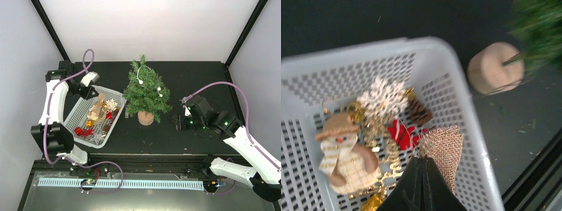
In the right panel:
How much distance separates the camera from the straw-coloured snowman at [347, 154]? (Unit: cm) 26 cm
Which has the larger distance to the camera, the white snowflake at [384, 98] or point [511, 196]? Point [511, 196]
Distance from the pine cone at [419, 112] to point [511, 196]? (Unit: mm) 284 mm
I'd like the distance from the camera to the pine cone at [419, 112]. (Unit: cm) 29 cm
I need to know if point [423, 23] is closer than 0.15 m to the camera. No
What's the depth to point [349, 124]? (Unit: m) 0.27 m
